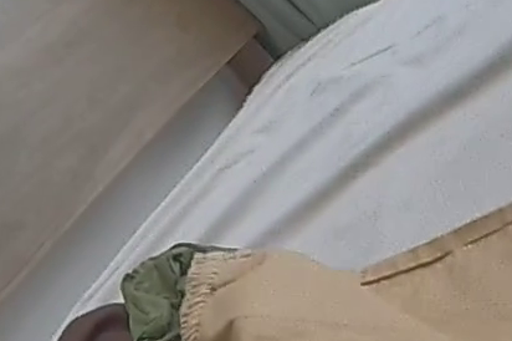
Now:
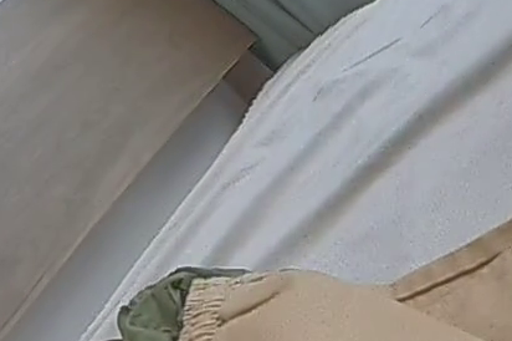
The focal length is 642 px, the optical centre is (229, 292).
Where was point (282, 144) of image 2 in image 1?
[278, 134]
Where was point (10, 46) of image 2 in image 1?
[26, 20]
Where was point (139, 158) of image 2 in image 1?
[142, 135]
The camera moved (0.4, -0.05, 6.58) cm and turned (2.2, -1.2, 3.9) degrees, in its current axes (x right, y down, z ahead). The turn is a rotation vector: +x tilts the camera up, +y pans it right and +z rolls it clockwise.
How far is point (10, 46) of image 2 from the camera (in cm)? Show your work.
In image 1: (26, 20)
Lens distortion: too large to triangulate
Estimated depth ≈ 102.6 cm
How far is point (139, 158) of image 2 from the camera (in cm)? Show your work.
In image 1: (142, 135)
Lens distortion: small
With the camera's turn undone = (142, 135) rotated by (-2.2, 1.2, -3.9) degrees = (147, 167)
Shift in y = 167 - 158 = 9 px, too small to triangulate
Estimated depth ≈ 108.5 cm
